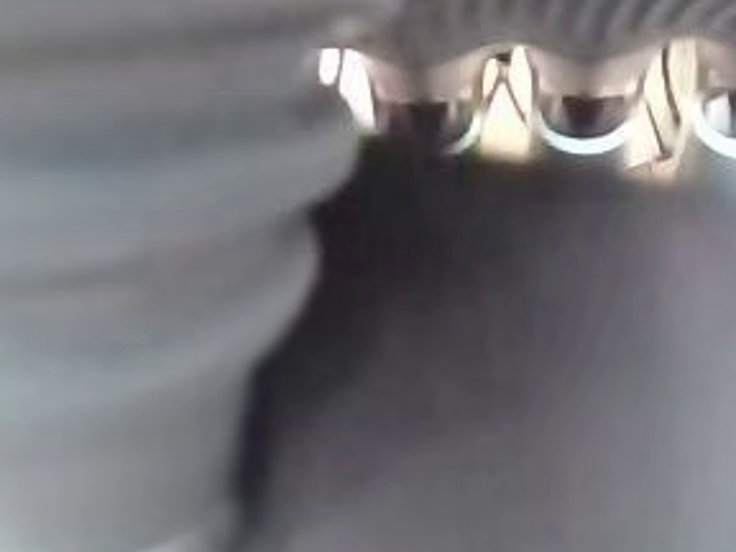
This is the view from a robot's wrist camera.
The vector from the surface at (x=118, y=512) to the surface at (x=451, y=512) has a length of forty-three millimetres.
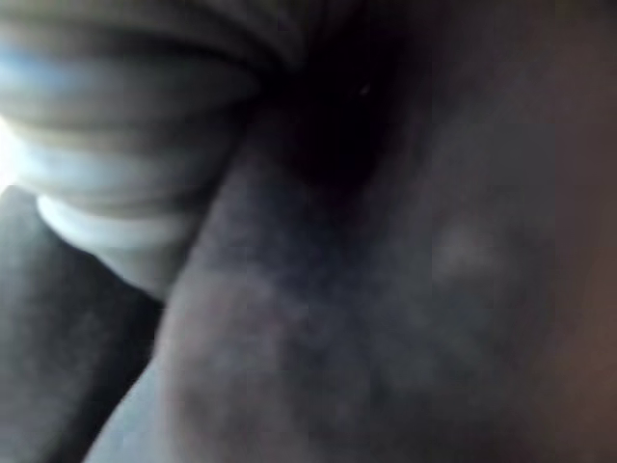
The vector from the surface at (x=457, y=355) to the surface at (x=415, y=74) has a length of sixty-one millimetres.
